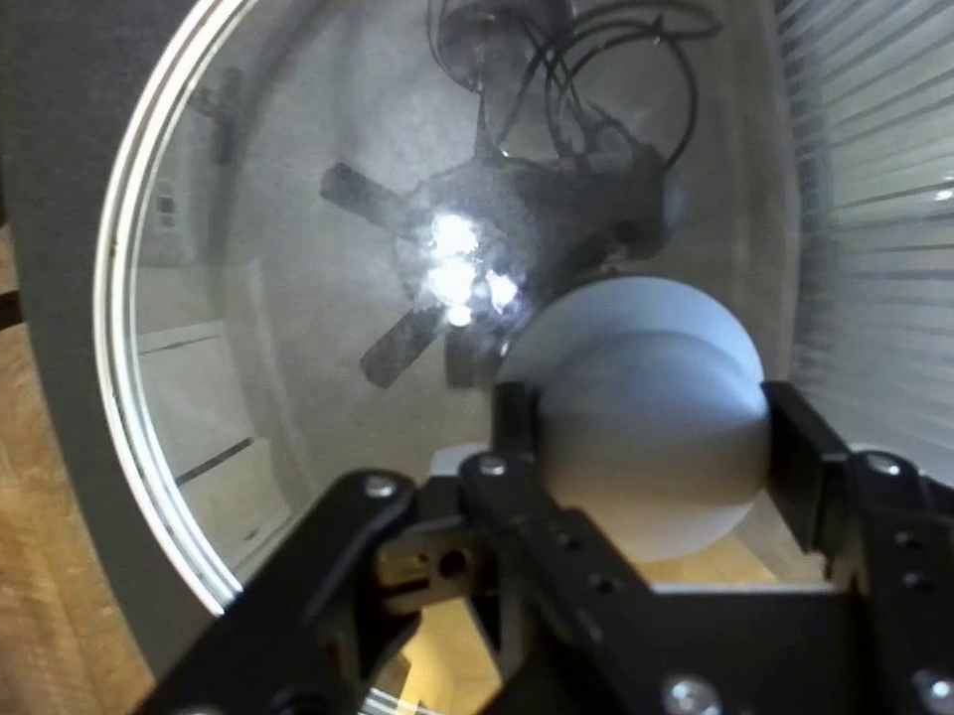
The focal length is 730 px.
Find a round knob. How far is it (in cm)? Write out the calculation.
Position in the image: (659, 448)
Edge pixels: (593, 284), (707, 545)
Apparent size = √((707 − 593)² + (545 − 284)²) = 285 px
Real size ≈ 6.2 cm
Depth = focal length × real size / apparent size = 730 × 6.2 / 285 = 15.9 cm
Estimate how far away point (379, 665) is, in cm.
11.1
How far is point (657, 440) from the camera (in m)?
0.15
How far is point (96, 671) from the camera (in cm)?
127.8
